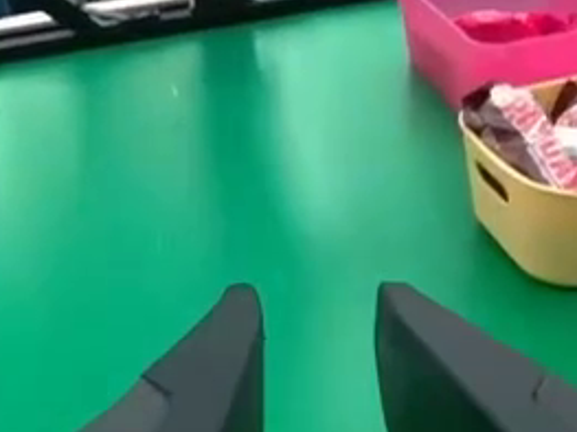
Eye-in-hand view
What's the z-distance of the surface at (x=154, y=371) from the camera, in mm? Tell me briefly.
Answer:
The distance from the camera to the surface at (x=154, y=371) is 75 mm.
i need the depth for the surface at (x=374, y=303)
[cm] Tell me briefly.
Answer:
The camera is separated from the surface at (x=374, y=303) by 34.0 cm.
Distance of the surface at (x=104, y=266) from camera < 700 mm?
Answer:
yep
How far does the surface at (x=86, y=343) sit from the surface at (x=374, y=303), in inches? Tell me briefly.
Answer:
From the surface at (x=374, y=303) to the surface at (x=86, y=343) it is 5.4 in.
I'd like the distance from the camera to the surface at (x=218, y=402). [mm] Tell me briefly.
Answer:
Relative to the camera, the surface at (x=218, y=402) sits at a depth of 68 mm.
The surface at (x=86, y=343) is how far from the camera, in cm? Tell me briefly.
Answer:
From where the picture was taken, the surface at (x=86, y=343) is about 33.7 cm away.
